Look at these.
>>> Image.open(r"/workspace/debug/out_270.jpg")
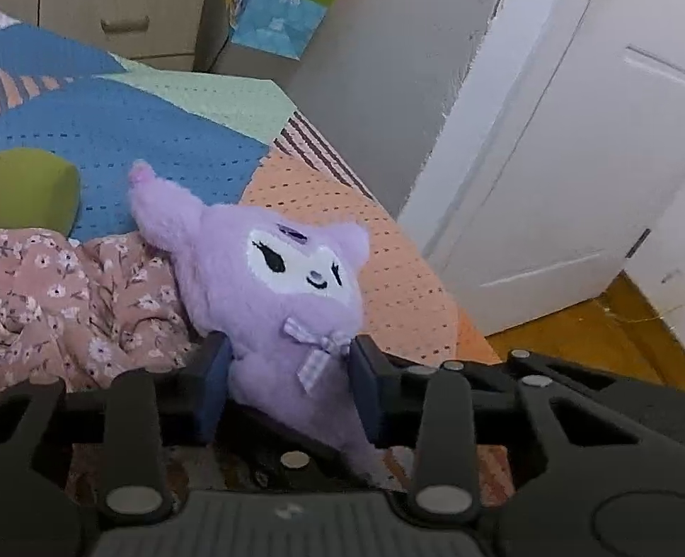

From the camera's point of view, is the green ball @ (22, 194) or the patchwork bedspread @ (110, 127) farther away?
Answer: The patchwork bedspread
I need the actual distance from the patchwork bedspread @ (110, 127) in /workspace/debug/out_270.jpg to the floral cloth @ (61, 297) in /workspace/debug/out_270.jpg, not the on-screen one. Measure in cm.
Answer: Approx. 13.3cm
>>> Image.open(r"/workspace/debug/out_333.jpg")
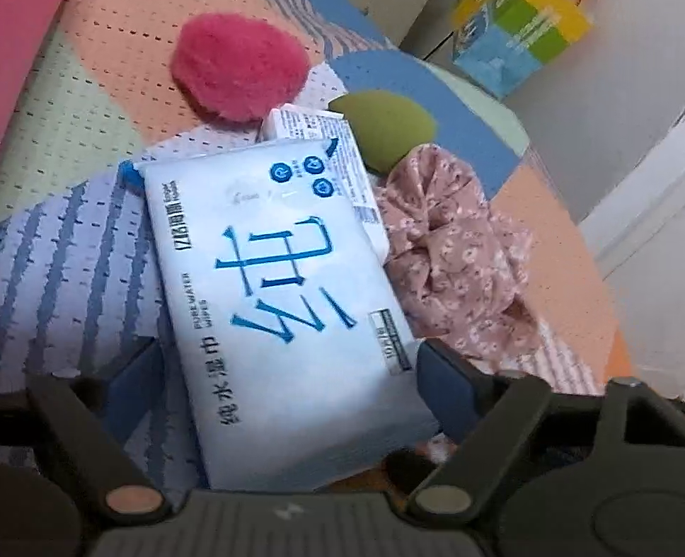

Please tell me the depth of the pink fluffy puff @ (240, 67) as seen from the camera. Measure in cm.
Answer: Approx. 20.9cm
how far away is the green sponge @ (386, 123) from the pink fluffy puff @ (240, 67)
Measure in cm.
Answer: Approx. 7.6cm
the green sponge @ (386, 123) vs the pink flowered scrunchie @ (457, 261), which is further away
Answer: The green sponge
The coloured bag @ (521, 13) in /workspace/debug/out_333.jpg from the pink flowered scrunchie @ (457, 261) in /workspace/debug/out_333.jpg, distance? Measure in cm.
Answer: Approx. 58.4cm
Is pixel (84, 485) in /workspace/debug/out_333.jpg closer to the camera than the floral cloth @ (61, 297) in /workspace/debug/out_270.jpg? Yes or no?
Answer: Yes
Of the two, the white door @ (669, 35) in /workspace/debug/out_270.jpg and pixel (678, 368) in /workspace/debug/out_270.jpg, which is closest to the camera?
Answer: The white door @ (669, 35) in /workspace/debug/out_270.jpg
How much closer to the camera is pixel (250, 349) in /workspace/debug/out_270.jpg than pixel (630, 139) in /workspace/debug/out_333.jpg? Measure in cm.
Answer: 43.9cm
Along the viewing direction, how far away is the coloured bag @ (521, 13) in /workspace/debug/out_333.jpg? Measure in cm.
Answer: Approx. 62.6cm
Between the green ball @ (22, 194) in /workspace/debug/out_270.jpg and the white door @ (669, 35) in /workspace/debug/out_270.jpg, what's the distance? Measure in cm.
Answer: Approx. 87.4cm
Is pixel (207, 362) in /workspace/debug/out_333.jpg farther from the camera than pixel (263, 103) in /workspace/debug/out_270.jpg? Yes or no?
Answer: No
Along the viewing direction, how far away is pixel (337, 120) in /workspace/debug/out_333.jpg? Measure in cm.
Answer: Approx. 24.1cm
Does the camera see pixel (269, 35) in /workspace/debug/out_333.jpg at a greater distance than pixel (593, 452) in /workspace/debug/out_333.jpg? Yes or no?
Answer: Yes
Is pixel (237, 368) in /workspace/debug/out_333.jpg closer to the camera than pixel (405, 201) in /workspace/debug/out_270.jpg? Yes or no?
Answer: Yes
